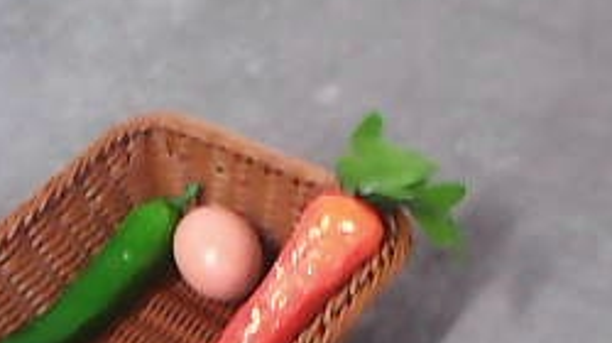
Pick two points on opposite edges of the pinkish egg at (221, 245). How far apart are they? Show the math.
True size ≈ 4.4 cm
Endpoints: (194, 288), (241, 217)
Size in the image = √((241 − 194)² + (288 − 217)²) = 85 px
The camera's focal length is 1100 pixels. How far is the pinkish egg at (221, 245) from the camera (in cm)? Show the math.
Distance from the camera = focal length × true size / size in the image = 1100 × 4.4 / 85 = 56.9 cm
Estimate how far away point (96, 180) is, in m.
0.591
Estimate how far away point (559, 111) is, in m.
0.662
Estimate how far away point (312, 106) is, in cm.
69.8
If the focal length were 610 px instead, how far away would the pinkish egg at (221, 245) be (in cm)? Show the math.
Distance from the camera = focal length × true size / size in the image = 610 × 4.4 / 85 = 31.6 cm
